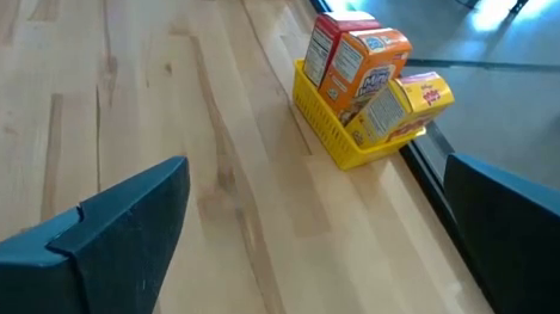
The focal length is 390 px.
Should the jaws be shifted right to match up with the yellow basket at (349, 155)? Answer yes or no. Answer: Yes.
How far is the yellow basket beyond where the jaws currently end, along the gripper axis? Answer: Around 0.296 meters to go.
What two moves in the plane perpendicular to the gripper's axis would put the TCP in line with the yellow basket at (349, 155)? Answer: Move the gripper 0.056 meters to the right and 0.148 meters down.
